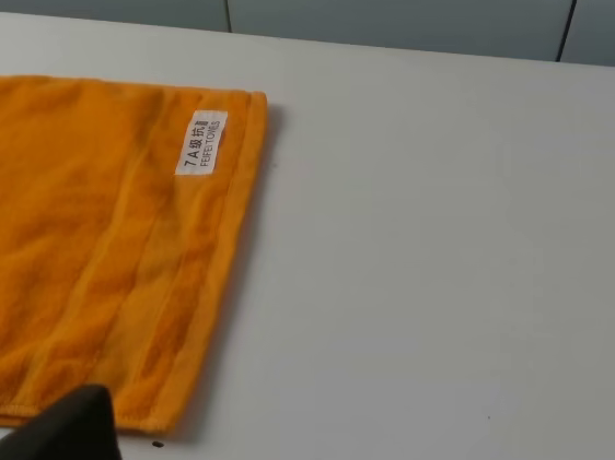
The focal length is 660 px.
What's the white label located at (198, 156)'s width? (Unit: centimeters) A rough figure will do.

3 centimeters

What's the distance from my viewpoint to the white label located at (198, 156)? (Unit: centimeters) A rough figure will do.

52 centimeters

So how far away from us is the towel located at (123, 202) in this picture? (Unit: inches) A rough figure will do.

19 inches

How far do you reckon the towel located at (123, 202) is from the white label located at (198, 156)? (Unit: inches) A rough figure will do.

3 inches

